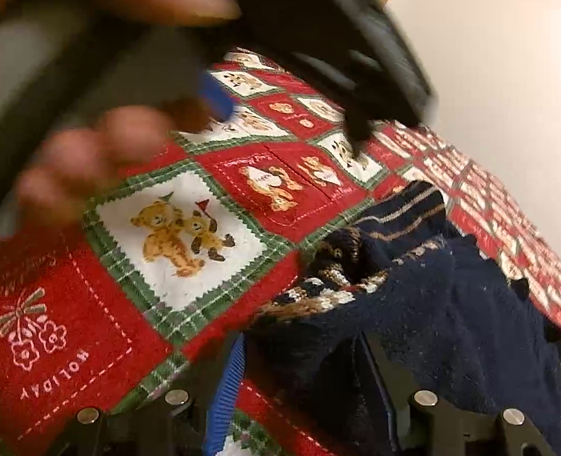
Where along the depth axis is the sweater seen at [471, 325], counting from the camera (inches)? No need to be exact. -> 7 in
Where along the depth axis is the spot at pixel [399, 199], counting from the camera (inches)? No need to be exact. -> 10 in
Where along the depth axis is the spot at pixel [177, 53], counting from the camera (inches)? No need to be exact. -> 3 in
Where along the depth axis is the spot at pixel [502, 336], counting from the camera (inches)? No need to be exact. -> 7 in
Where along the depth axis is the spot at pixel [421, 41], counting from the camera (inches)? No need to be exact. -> 58 in
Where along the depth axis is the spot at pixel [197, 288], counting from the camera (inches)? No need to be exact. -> 5 in
